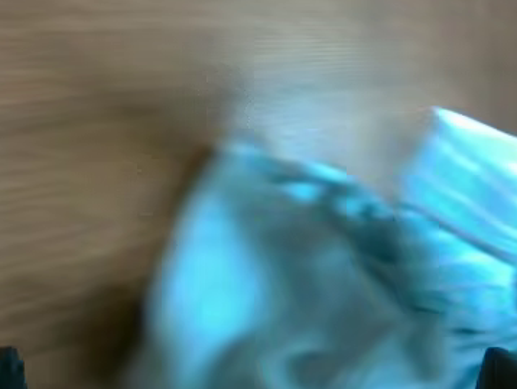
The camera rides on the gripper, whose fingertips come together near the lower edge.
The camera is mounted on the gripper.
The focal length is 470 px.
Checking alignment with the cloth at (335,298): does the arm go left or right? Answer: To grasp the cloth, the jaws have to slide right.
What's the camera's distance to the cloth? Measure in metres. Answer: The distance between the lens and the cloth is 0.191m.
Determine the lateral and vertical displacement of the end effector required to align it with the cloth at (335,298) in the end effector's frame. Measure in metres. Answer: The sideways and vertical offset from the gripper's axis to the cloth at (335,298) is 0.033m right and 0.046m down.
